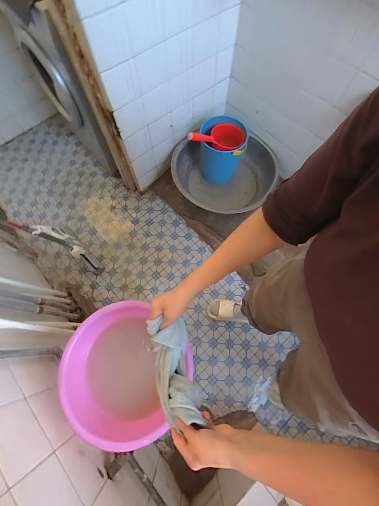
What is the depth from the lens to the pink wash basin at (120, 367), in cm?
67.4
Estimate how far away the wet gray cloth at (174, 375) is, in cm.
45.3
